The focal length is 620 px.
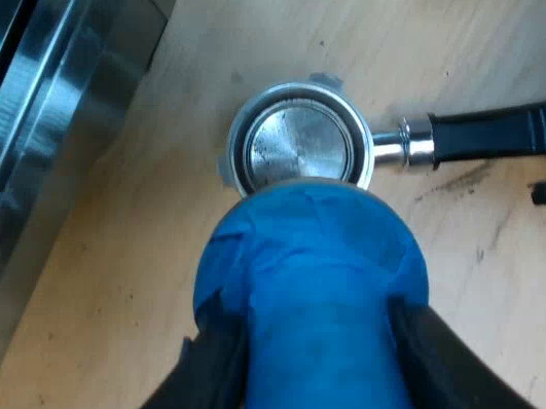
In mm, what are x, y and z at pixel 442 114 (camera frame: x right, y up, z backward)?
(81, 43, -297)

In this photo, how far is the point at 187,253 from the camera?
0.286m

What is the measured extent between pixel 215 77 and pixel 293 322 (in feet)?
0.677

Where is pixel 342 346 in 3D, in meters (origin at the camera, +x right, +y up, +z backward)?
(0.011, -0.021, -0.093)

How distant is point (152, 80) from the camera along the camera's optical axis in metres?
0.286

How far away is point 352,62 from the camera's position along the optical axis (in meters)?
0.294

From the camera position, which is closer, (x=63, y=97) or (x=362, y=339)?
(x=362, y=339)

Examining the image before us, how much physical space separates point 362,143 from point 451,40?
0.275 feet

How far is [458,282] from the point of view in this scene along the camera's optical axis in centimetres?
29.7

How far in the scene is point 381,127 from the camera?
29.5cm

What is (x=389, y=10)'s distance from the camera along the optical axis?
0.296m

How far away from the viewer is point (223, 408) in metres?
0.089

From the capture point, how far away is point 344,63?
294mm

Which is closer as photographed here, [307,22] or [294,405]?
[294,405]

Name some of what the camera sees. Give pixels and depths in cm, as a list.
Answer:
- wooden table (495, 301): 29.8 cm
- blue tamper (310, 260): 11.4 cm
- metal holder (299, 147): 26.6 cm

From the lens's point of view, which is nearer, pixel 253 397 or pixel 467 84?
pixel 253 397

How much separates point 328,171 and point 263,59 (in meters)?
0.064

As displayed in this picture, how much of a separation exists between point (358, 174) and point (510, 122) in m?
0.073
